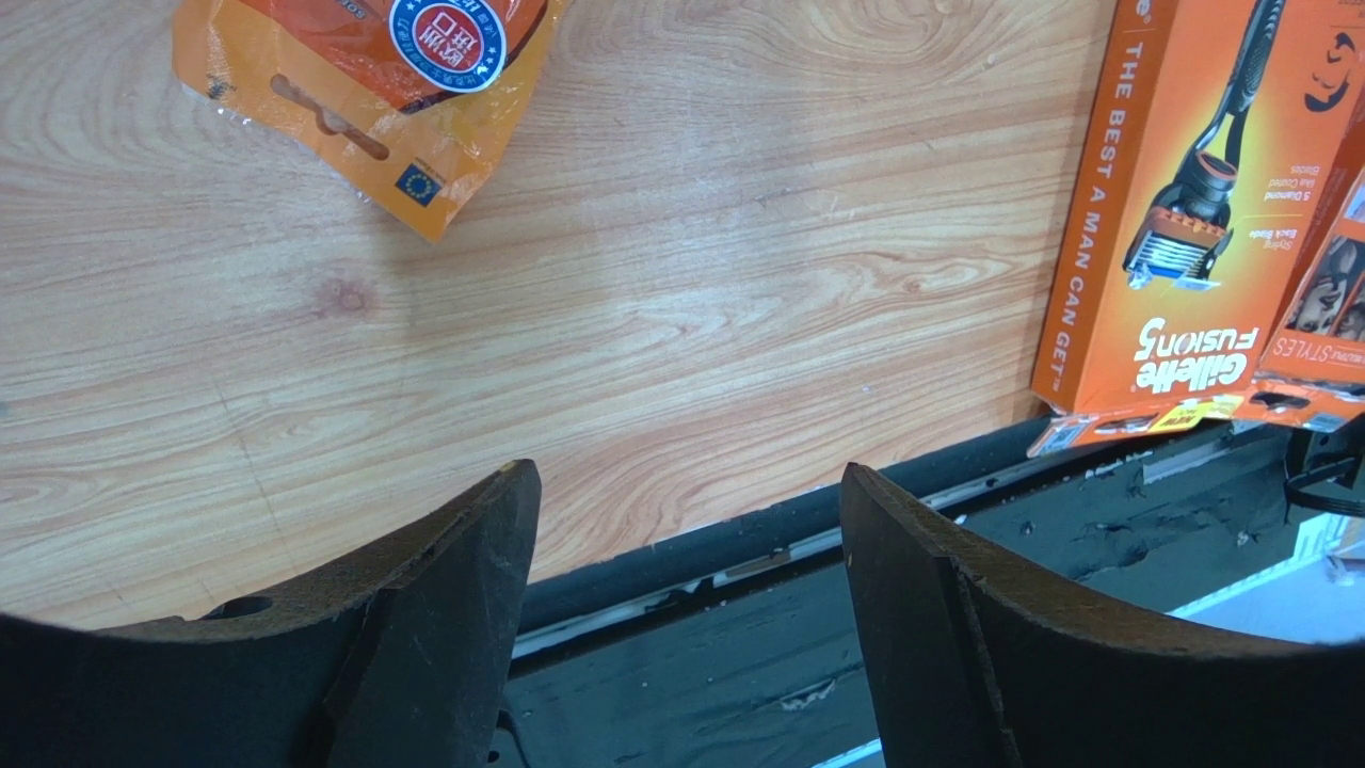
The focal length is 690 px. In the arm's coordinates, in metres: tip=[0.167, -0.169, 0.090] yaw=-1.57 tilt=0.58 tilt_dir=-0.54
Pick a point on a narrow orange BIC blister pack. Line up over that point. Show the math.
Narrow orange BIC blister pack: pixel (390, 81)
Going straight down, the gripper lands at: (607, 355)
Error right in the picture ≈ -0.053 m
Error up in the picture ≈ 0.080 m
Picture right, in the arm's axes = (cos(yaw), sin(yaw)) = (cos(-1.57), sin(-1.57)) = (0.001, -1.000)
Picture up, in the arm's axes = (-sin(yaw), cos(yaw)) = (1.000, 0.001)
Move = error right × picture right + error up × picture up = -0.053 × (0.001, -1.000) + 0.080 × (1.000, 0.001) = (0.080, 0.053) m
Goal = tip + move = (0.167, -0.169) + (0.080, 0.053) = (0.247, -0.116) m
Length of the move = √(0.080² + 0.053²) = 0.096 m
Lined up before moving (within 0.02 m)? 0.096 ≥ 0.02, so no
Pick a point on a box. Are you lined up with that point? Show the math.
Box: pixel (1224, 99)
Going straight down, the gripper lands at: (607, 355)
Error right in the picture ≈ 0.211 m
Error up in the picture ≈ 0.079 m
Picture right, in the arm's axes = (cos(yaw), sin(yaw)) = (cos(-1.57), sin(-1.57)) = (0.001, -1.000)
Picture up, in the arm's axes = (-sin(yaw), cos(yaw)) = (1.000, 0.001)
Move = error right × picture right + error up × picture up = 0.211 × (0.001, -1.000) + 0.079 × (1.000, 0.001) = (0.079, -0.211) m
Goal = tip + move = (0.167, -0.169) + (0.079, -0.211) = (0.246, -0.380) m
Length of the move = √(0.079² + (-0.211)²) = 0.225 m
Lined up (within 0.02 m)? 0.225 ≥ 0.02, so no
